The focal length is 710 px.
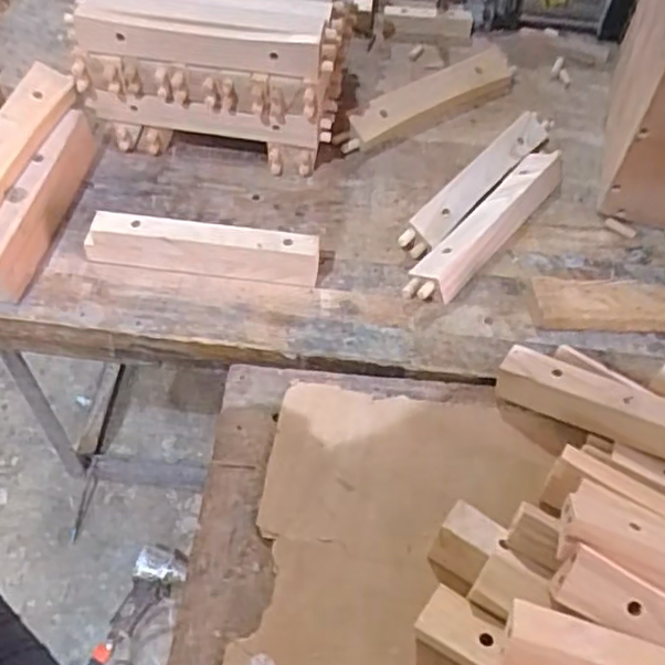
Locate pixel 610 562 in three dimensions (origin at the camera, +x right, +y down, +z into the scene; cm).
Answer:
(18.5, 15.4, 47.1)

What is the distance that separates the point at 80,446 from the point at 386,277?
3.012ft

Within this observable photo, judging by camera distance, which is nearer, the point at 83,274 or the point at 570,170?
the point at 83,274

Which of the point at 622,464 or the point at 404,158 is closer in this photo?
the point at 622,464

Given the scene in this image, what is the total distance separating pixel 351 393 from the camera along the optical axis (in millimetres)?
625

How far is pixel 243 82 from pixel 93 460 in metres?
0.92

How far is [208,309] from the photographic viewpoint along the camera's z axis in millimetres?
693

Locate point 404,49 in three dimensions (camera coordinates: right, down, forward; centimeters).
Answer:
(9.7, -38.1, 95.0)

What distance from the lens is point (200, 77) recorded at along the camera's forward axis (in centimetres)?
72.3

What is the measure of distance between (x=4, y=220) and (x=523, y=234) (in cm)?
52.9

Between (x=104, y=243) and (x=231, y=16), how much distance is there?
26.7cm

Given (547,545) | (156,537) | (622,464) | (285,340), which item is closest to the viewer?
(547,545)

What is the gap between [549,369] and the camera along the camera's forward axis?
60.9 cm

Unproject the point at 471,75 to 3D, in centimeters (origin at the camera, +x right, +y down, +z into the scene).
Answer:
(17.6, -32.6, 89.6)

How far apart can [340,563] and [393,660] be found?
0.08 metres

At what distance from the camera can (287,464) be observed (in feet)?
1.92

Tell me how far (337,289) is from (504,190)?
22.0 centimetres

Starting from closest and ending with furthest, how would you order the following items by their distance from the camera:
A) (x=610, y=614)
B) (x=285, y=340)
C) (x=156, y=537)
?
(x=610, y=614) → (x=285, y=340) → (x=156, y=537)

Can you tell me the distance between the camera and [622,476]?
563 millimetres

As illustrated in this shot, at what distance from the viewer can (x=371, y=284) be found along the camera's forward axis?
2.324 feet

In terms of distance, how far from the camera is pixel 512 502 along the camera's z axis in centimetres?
56.9

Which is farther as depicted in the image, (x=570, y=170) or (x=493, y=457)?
(x=570, y=170)

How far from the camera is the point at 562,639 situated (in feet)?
1.46
